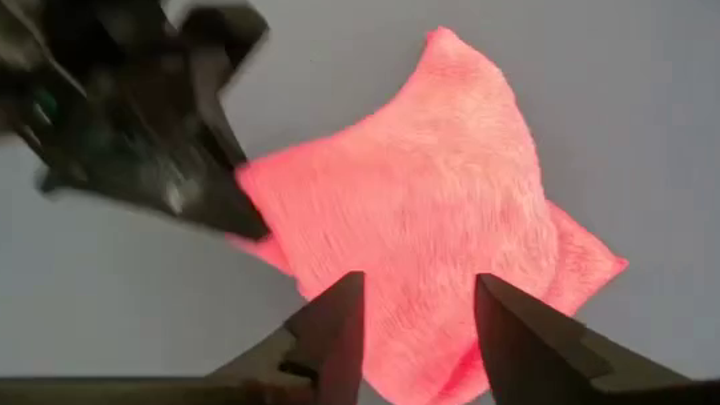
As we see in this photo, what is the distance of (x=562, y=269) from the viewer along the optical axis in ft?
0.806

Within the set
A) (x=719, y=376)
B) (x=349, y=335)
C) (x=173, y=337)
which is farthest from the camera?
(x=173, y=337)

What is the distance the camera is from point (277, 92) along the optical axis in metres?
0.341

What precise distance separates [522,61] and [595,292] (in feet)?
0.543

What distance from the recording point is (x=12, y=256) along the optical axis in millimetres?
349

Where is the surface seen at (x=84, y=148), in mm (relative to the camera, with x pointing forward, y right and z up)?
(162, -101, 20)

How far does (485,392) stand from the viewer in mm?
238

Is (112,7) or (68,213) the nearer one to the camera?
(112,7)

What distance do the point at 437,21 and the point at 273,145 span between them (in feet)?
0.512

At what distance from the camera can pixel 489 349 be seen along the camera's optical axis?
0.295ft

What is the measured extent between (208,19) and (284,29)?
201 mm

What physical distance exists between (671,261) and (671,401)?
0.828 ft

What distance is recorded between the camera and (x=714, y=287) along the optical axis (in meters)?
0.232

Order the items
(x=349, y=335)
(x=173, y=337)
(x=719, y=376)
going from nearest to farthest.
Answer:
(x=349, y=335)
(x=719, y=376)
(x=173, y=337)

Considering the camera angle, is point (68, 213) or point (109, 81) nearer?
point (109, 81)

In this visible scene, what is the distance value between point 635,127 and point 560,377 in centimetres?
26.9

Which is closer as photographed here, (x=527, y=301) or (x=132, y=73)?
(x=527, y=301)

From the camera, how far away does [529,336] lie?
7.1cm

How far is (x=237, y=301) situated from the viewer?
0.296 metres

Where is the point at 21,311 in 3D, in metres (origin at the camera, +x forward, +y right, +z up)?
(0.332, -0.257, -0.083)

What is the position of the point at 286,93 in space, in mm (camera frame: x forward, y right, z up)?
(338, -56, 84)

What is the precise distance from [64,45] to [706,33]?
0.360 meters

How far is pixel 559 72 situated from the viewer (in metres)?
0.295
